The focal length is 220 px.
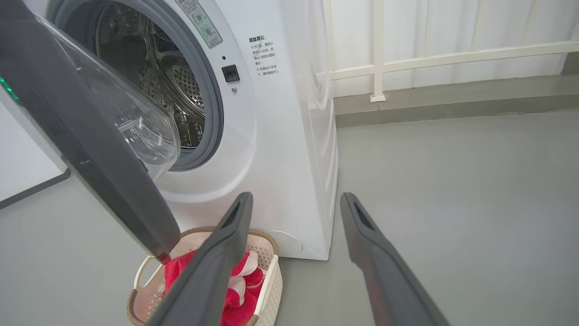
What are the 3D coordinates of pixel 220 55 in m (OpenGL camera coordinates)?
(-0.097, 0.154, -0.320)

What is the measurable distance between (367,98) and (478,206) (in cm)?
73.7

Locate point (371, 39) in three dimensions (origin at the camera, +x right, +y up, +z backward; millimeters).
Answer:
(401, 586, -1053)

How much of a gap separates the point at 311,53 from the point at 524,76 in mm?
1329

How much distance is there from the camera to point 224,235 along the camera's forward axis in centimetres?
7.6

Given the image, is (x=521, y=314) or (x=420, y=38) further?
(x=420, y=38)

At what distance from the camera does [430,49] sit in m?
1.05

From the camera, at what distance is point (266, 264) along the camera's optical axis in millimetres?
491

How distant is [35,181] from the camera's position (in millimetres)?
1259

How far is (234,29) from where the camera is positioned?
0.28 m

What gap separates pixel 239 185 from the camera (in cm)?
44.1

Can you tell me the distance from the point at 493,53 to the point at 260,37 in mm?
1204

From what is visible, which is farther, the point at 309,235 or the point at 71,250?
the point at 71,250

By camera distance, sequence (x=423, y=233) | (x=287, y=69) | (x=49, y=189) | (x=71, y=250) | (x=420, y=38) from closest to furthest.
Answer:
(x=287, y=69) < (x=423, y=233) < (x=71, y=250) < (x=420, y=38) < (x=49, y=189)

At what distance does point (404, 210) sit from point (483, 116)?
0.69 metres

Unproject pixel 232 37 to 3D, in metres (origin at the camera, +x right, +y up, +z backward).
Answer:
(-0.075, 0.168, -0.300)

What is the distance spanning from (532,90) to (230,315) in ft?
4.71

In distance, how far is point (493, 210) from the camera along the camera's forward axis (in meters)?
0.57

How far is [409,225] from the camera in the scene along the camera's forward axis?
23.47 inches

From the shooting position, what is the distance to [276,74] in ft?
0.99

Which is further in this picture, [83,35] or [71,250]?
[71,250]

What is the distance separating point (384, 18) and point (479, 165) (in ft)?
2.48

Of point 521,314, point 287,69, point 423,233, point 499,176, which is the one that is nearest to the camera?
point 287,69
